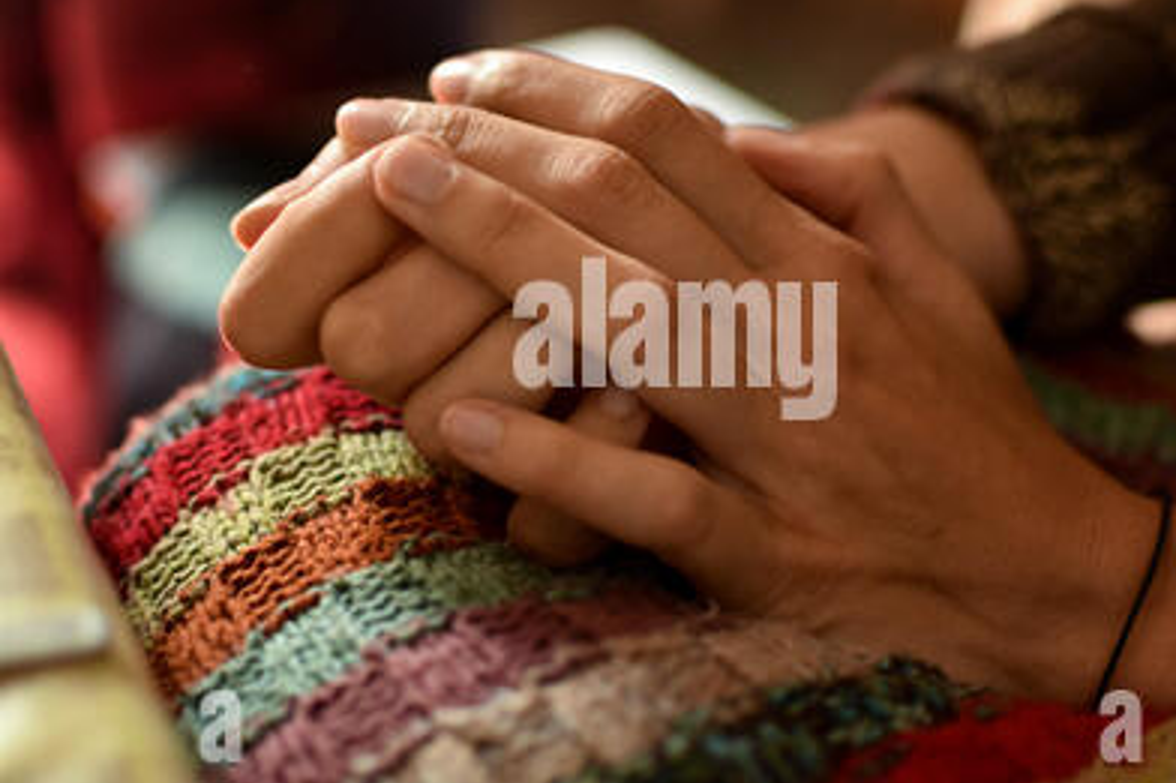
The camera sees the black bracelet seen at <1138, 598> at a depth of 42.8 cm.
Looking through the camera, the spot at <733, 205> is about 41.9 cm away.
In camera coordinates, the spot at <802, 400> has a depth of 41.0 cm.
